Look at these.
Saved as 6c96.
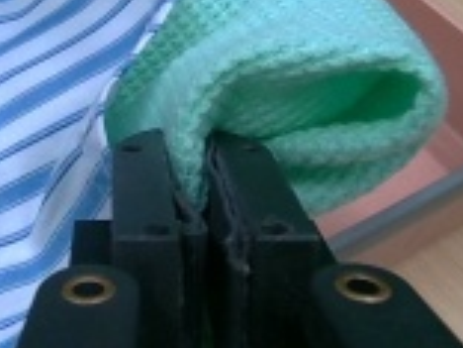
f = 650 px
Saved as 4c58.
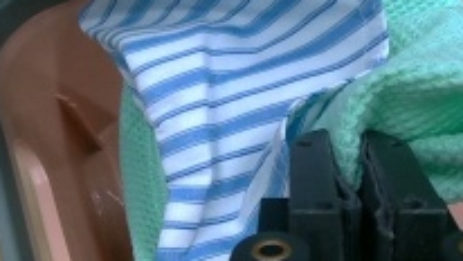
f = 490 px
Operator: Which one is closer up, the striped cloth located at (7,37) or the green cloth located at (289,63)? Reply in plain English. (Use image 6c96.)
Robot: Pretty sure it's the green cloth.
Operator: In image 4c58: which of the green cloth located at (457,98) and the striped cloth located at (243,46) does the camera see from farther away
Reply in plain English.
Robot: Looks like the striped cloth.
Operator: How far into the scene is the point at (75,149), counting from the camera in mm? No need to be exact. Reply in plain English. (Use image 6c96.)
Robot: Close to 107 mm.
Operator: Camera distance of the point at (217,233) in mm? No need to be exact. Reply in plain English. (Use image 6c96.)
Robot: 87 mm or so.
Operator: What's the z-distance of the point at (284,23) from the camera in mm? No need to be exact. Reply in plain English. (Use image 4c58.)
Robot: 123 mm or so.
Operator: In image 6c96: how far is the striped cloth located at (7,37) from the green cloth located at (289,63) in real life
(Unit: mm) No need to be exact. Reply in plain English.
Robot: 58 mm
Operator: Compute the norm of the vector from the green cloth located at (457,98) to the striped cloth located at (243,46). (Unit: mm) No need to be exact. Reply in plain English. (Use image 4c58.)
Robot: Estimated: 56 mm.
